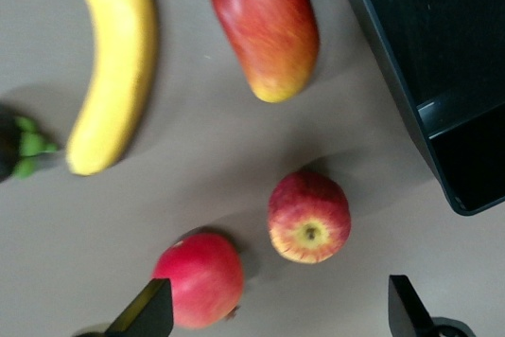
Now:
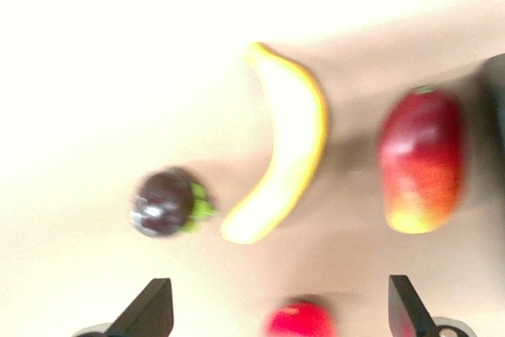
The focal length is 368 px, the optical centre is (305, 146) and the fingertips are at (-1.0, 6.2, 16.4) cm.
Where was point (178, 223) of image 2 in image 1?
[5, 169]
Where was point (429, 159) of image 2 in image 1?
out of view
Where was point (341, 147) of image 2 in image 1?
[182, 28]
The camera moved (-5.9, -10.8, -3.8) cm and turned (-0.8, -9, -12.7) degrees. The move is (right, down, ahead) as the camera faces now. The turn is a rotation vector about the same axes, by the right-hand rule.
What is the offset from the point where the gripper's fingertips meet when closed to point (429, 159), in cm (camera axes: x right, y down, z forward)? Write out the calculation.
In image 1: out of view, so can't triangulate
Depth ≈ 25.6 cm
Right of the camera = (x - centre x) · depth / focal length = (429 - 305) · 25.6 / 368 = 8.6 cm
Down from the camera = (y - centre y) · depth / focal length = (159 - 146) · 25.6 / 368 = 0.9 cm
Offset = (right, down, depth) - fingertips = (8.6, 0.9, 25.6) - (-1.0, 6.2, 16.4) = (9.6, -5.3, 9.2) cm
Between the fingers? no
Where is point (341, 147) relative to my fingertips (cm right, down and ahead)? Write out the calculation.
In image 1: (182, 28)
Lens distortion: small
Without the rotation = (182, 28) rotated by (0.8, 9, 12.7) degrees = (271, 9)
Parallax in y = 9 - 147 = -138 px
Pixels from centre = 9 - 146 = -137 px
Depth = (focal length · move down - pixels from centre · move ahead) / parallax = (368 · (-10.8) - (-137) · (-3.8)) / (-138) = (-3974.4 - 520.6) / (-138) = -4495 / (-138) = 32.6 cm
Right of the camera = (x - centre x) · depth / focal length = (341 - 305) · 32.6 / 368 = 3.2 cm
Down from the camera = (y - centre y) · depth / focal length = (147 - 146) · 32.6 / 368 = 0.1 cm
Offset = (right, down, depth) - fingertips = (3.2, 0.1, 32.6) - (-1.0, 6.2, 16.4) = (4.2, -6.1, 16.2) cm
Between the fingers? no
